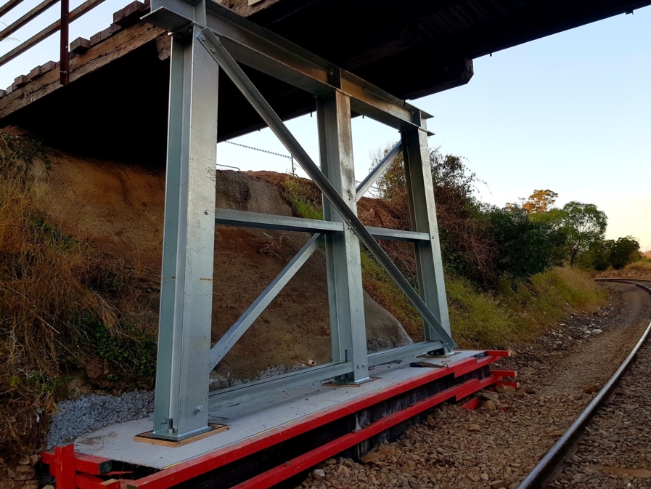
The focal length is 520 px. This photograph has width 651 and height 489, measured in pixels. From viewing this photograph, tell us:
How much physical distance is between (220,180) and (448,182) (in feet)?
27.5

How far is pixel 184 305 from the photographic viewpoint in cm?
366

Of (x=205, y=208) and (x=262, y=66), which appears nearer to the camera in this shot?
(x=205, y=208)

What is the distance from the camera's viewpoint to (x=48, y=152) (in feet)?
22.9

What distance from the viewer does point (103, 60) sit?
17.6 feet

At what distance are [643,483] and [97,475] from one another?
3803 millimetres

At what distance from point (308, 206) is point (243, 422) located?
777 cm

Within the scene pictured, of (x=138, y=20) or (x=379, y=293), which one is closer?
(x=138, y=20)

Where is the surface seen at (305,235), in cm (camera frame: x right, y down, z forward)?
(-38, -18, 979)

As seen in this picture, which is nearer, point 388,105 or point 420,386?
point 420,386

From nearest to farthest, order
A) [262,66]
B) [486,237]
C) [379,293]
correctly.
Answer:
1. [262,66]
2. [379,293]
3. [486,237]

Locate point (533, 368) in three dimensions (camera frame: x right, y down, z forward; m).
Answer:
(3.67, 2.19, 9.10)

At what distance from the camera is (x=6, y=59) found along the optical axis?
7133mm

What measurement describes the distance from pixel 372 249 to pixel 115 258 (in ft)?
9.51

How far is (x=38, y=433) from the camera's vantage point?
139 inches

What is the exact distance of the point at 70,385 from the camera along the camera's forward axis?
4.05 metres

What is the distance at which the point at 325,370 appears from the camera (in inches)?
192

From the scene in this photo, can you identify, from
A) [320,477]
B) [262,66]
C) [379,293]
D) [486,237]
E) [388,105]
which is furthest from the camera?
[486,237]

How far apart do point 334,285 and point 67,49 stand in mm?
3975

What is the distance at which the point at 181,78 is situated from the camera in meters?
4.07

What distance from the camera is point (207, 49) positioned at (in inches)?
162

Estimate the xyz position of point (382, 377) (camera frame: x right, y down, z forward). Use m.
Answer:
(0.62, 1.43, 5.59)

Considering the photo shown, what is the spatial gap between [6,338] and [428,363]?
4.43m
